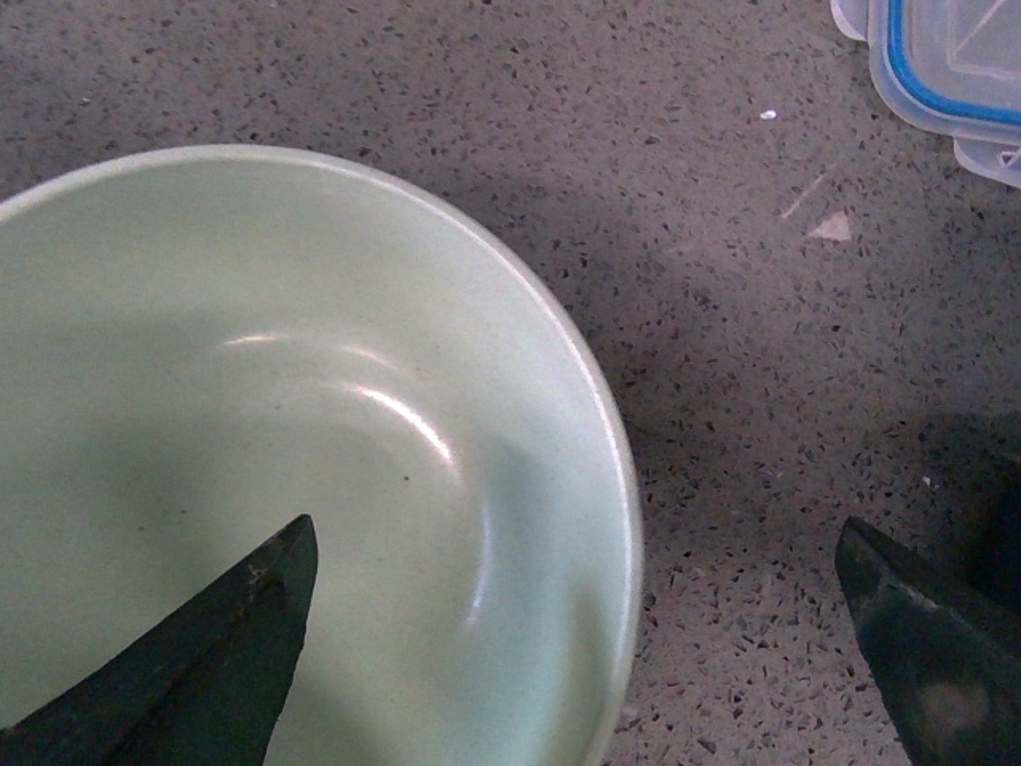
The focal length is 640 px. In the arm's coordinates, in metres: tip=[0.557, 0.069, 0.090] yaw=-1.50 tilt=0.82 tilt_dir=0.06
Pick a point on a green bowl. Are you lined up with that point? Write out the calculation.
Green bowl: at (252, 335)
Going straight down, the gripper lands at: (548, 542)
Error right in the image ≈ -0.066 m
Error up in the image ≈ 0.045 m
Image right, in the arm's axes = (cos(yaw), sin(yaw)) = (cos(-1.50), sin(-1.50)) = (0.071, -0.997)
Image up, in the arm's axes = (-sin(yaw), cos(yaw)) = (0.997, 0.071)
Move = error right × image right + error up × image up = -0.066 × (0.071, -0.997) + 0.045 × (0.997, 0.071) = (0.040, 0.069) m
New position = tip + move = (0.557, 0.069) + (0.040, 0.069) = (0.597, 0.138) m
Distance to move = √(0.040² + 0.069²) = 0.080 m
Lined up (within 0.02 m)? 0.080 ≥ 0.02, so no
